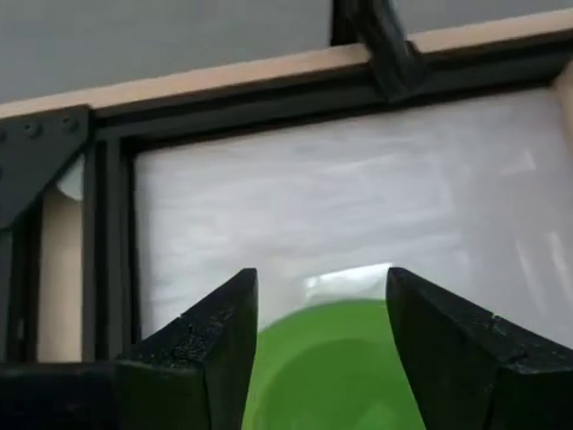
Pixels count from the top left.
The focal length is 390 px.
### Compare the depth of pixel <199, 309> and pixel <104, 239>; which is closer to the camera?
Pixel <199, 309>.

### Compare the depth of pixel <556, 127> and pixel <406, 388>; which is closer to the camera?
Pixel <406, 388>.

### Along the viewing direction, how far away is pixel <337, 292>?
Around 0.182 m.

### Work out how far pixel <552, 203> is from the camera's viewpoint.
Around 0.183 m.

### what is distance between pixel <552, 203> and pixel <104, 239>
Around 0.212 m.

